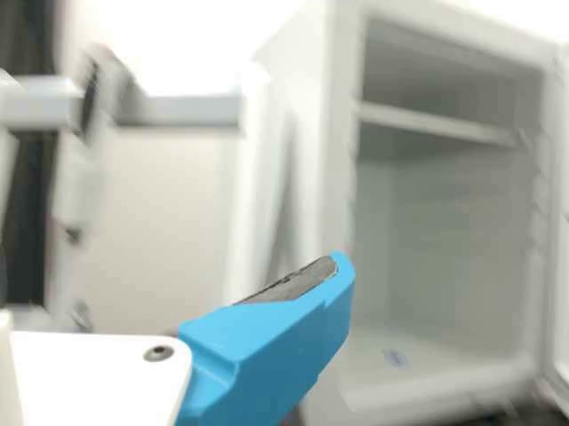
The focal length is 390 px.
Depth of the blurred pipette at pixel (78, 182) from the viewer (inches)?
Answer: The camera is 14.6 in from the blurred pipette at pixel (78, 182).
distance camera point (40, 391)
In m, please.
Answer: It's roughly 0.056 m from the lens.
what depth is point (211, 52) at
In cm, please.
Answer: About 113.1 cm from the camera.
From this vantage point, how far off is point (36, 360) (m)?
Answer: About 0.062 m from the camera.
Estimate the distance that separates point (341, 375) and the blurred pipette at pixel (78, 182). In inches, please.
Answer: Best guess: 12.3 in.
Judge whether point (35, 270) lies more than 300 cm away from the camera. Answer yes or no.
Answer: no
